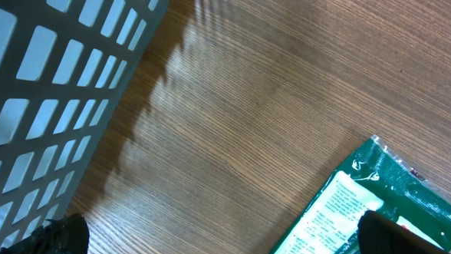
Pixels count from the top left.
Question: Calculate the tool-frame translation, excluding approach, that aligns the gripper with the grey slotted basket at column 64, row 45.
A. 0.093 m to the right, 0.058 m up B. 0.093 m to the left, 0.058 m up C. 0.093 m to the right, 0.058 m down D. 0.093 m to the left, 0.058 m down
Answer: B.

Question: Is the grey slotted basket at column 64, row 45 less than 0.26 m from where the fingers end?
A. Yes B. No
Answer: A.

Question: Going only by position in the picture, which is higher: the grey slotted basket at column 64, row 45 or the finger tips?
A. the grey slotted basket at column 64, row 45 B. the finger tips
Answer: A.

